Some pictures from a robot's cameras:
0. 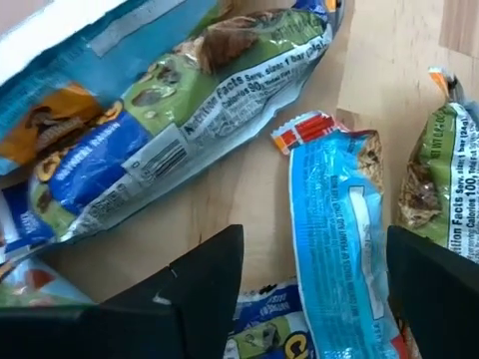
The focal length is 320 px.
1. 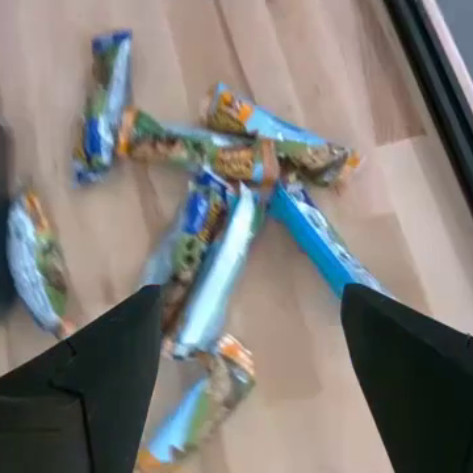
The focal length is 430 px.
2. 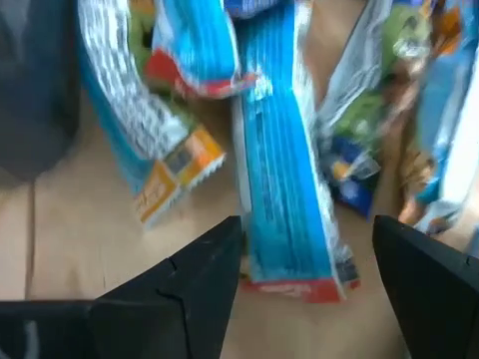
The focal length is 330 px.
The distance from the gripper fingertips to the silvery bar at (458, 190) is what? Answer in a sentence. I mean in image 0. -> The distance from the fingertips to the silvery bar at (458, 190) is 57 millimeters.
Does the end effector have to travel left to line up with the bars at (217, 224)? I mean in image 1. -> Yes
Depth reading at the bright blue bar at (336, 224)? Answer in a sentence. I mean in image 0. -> Seen from the camera, the bright blue bar at (336, 224) lies at a depth of 106 millimeters.
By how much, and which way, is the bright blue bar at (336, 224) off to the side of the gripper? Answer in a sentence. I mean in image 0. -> For the fingers to line up with the bright blue bar at (336, 224), the hand should shift 6 millimeters right.
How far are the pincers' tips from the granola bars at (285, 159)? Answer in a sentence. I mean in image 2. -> The granola bars at (285, 159) sits 27 millimeters from the gripper's fingertips.
